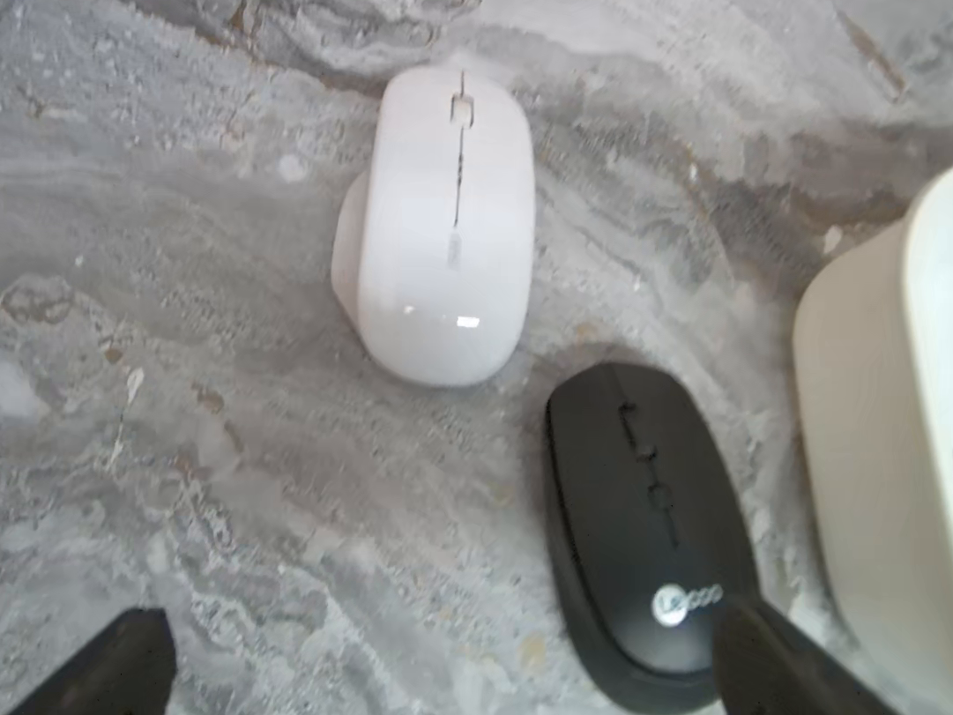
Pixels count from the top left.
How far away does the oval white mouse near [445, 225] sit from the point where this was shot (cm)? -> Looks like 19 cm.
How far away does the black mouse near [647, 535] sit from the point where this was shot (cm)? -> Looks like 17 cm.
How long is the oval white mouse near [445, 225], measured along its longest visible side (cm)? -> close to 11 cm
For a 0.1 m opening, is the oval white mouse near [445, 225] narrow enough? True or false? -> true
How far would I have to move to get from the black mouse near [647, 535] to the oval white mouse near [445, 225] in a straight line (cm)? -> Straight line: 10 cm.
